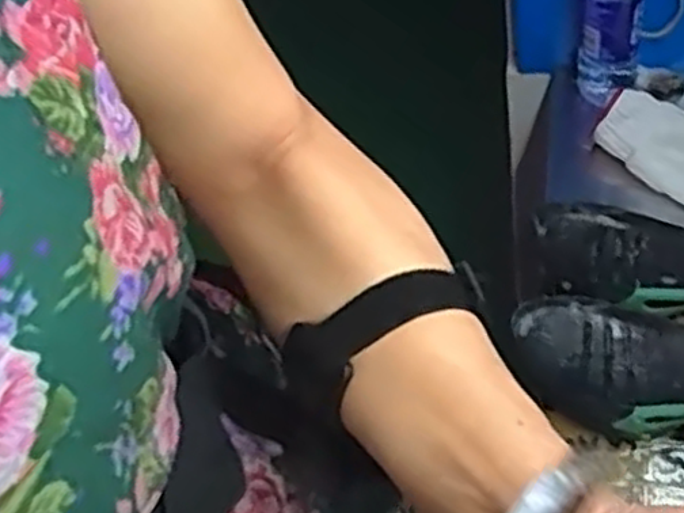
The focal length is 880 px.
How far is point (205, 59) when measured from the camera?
324 mm

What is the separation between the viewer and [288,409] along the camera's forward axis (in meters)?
0.44

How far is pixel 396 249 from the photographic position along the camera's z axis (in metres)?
0.36

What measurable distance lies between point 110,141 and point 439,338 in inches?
5.41

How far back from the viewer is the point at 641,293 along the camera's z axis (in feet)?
2.22

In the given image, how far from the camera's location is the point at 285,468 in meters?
0.43

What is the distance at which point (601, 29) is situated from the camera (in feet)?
2.65

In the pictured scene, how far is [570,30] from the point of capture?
879 millimetres

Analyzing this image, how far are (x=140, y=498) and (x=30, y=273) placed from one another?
9.5cm

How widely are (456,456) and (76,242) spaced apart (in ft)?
0.48

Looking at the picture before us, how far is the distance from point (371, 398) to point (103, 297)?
12.2 cm

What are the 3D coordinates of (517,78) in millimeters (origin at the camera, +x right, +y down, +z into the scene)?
(196, -198, 951)

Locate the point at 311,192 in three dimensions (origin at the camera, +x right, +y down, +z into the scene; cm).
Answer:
(-1.0, -2.7, 37.0)

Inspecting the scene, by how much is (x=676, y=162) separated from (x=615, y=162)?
0.06 meters

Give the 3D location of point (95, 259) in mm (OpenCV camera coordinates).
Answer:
(-60, 0, 245)

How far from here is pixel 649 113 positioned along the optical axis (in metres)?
0.80

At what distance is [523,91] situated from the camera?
95.6cm
